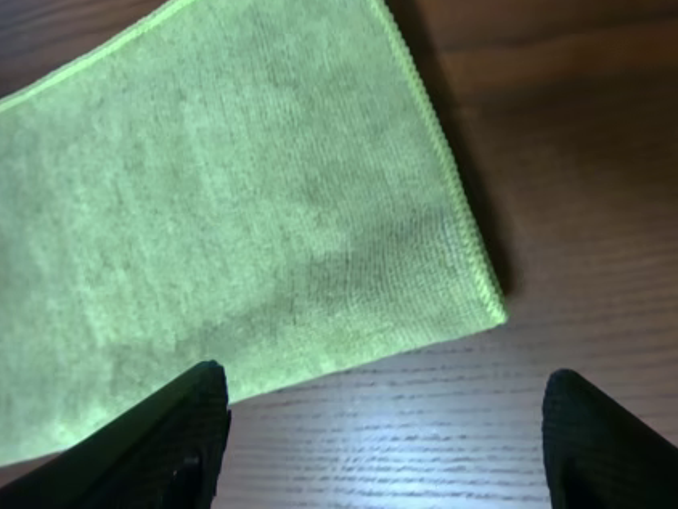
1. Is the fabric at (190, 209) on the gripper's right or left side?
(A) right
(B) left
(B) left
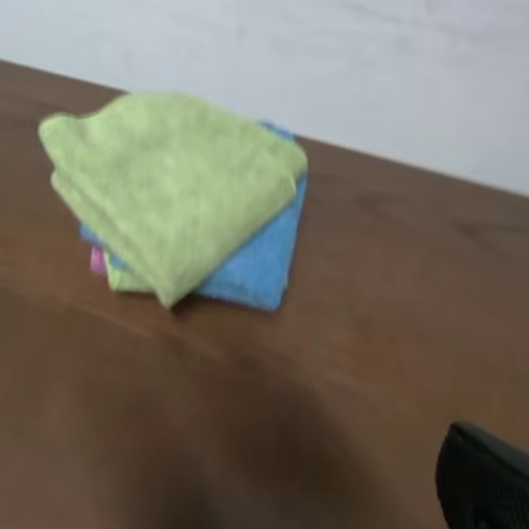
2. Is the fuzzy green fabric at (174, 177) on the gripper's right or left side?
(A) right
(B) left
(B) left
